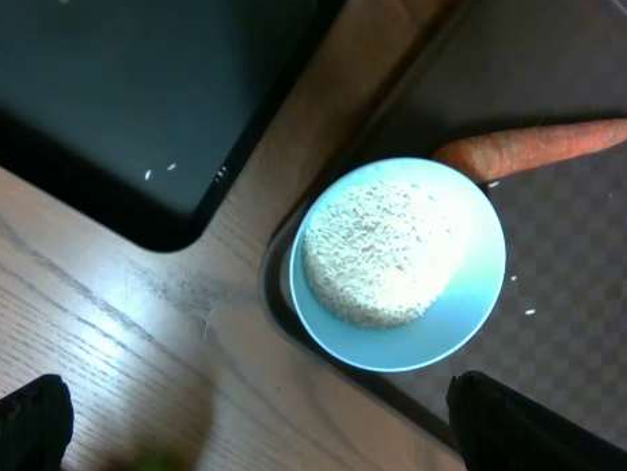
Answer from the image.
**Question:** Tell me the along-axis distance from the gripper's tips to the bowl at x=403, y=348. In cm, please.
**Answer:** 13.8 centimetres

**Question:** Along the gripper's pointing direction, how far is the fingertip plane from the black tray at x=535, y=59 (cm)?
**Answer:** 21.8 centimetres

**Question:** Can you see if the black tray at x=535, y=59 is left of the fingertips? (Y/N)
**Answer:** N

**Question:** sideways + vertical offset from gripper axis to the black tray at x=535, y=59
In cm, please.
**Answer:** right: 17.0 centimetres / up: 5.5 centimetres

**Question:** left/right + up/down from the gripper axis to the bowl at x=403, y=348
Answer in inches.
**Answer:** right: 3.5 inches / down: 4.0 inches

